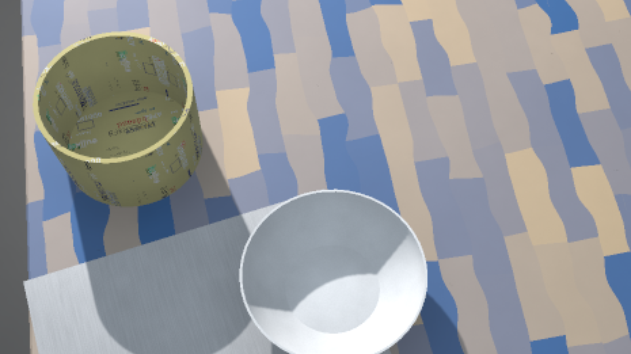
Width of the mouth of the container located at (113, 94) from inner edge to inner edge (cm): 9.6 cm
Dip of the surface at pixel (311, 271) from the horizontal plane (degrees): 0 degrees
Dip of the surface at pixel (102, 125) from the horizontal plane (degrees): 0 degrees
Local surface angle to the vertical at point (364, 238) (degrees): 55 degrees
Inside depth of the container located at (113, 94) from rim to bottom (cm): 6.1 cm
